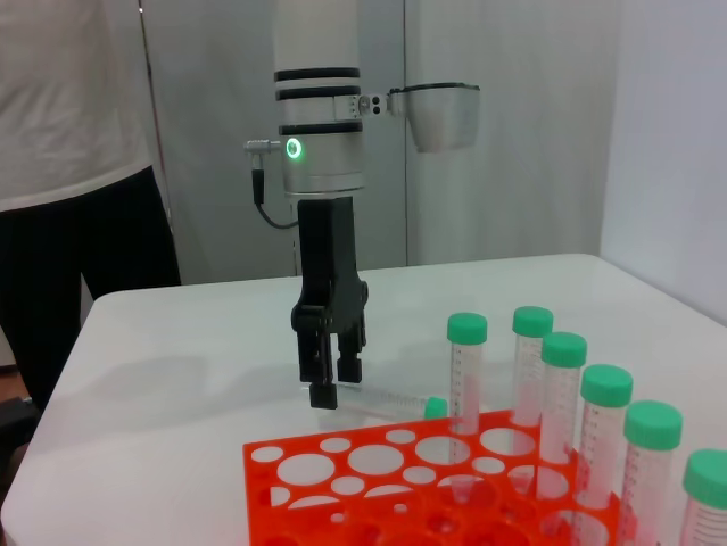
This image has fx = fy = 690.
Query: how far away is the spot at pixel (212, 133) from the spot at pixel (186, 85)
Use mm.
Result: 144 mm.
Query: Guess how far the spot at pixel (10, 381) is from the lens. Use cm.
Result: 212.5 cm.
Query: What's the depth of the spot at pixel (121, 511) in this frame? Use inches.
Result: 16.7 in.
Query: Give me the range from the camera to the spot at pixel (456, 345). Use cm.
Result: 37.5 cm.
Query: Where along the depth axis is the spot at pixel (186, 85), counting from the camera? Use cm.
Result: 193.6 cm.
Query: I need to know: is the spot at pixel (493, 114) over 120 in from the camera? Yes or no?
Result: No.
